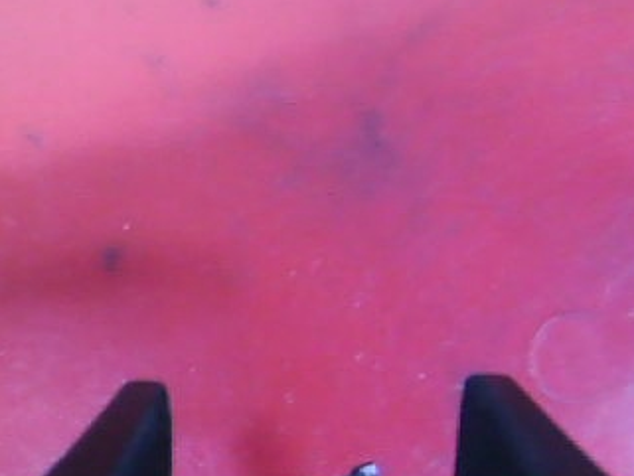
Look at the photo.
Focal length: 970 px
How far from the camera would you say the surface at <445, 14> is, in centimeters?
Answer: Looks like 18.7 cm.
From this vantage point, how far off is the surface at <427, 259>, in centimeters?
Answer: The depth is 18.3 cm.
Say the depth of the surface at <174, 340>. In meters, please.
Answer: Roughly 0.178 m.
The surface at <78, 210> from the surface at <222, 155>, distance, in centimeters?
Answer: I'd say 2.8 cm.
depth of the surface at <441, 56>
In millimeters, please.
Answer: It's 186 mm away.
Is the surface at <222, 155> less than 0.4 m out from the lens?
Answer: yes
